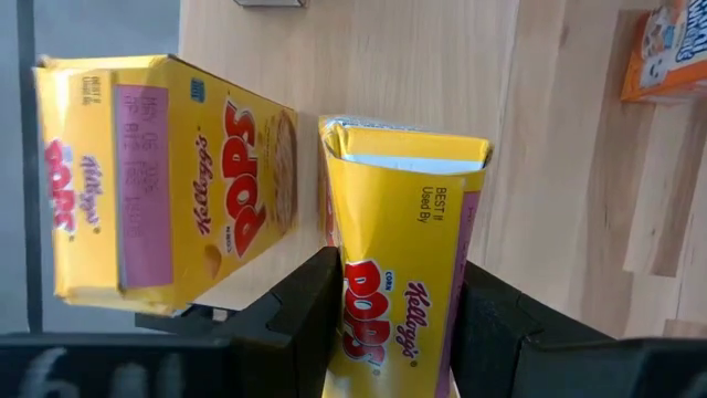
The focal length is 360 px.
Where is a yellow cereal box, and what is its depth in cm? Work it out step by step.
Location: (170, 153)
Edge pixels: (164, 55), (172, 309)
Span in pixels = sqrt((172 - 164)^2 + (309 - 55)^2) = 254 px
Physical span ≈ 6.9 cm
Distance from the camera = focal length * physical span / span in pixels = 360 * 6.9 / 254 = 9.8 cm
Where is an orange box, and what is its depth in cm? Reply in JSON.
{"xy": [666, 75], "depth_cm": 25.8}
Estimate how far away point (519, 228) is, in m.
0.34
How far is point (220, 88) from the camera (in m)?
0.12
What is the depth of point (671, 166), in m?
0.32
